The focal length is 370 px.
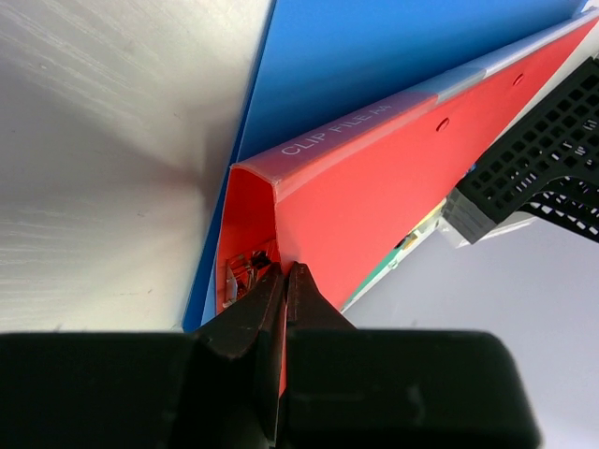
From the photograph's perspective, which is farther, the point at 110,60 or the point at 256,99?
the point at 256,99

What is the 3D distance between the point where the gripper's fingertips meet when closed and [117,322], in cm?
9.5

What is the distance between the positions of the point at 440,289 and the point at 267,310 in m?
0.993

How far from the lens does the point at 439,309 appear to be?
3.252ft

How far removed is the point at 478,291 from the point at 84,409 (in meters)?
1.067

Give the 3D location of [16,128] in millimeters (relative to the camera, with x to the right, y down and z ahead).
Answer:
(-63, -22, 80)

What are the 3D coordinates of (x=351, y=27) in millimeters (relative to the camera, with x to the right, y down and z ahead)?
(16, -68, 121)

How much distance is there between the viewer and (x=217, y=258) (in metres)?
0.158

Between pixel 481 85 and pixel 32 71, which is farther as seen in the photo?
pixel 481 85

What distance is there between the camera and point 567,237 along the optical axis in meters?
0.920

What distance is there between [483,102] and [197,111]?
16.6 cm

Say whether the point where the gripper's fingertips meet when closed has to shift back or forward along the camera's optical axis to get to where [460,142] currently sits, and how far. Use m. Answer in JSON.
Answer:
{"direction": "forward", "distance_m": 0.086}

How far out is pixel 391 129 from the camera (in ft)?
0.461

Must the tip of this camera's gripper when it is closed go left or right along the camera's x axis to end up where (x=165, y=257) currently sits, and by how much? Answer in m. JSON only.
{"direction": "left", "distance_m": 0.055}

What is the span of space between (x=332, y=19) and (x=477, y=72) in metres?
0.096

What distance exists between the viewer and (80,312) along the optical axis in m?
0.152

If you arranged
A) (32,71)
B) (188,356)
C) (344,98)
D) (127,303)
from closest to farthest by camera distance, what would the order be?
1. (188,356)
2. (32,71)
3. (344,98)
4. (127,303)

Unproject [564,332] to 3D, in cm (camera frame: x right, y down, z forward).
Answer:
(65.1, 25.6, 89.6)

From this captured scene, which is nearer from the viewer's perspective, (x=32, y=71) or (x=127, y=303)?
(x=32, y=71)

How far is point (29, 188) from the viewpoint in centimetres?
9.3

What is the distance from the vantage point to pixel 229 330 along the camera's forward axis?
78 millimetres

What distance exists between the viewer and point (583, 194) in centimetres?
55.4

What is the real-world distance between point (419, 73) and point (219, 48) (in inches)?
4.23

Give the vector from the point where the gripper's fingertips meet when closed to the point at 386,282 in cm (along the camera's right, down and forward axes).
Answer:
(24.5, 13.4, 89.4)

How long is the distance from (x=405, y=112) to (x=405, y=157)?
0.120 feet

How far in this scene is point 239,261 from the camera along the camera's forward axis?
0.497 ft

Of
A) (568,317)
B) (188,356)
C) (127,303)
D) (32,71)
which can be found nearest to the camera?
(188,356)
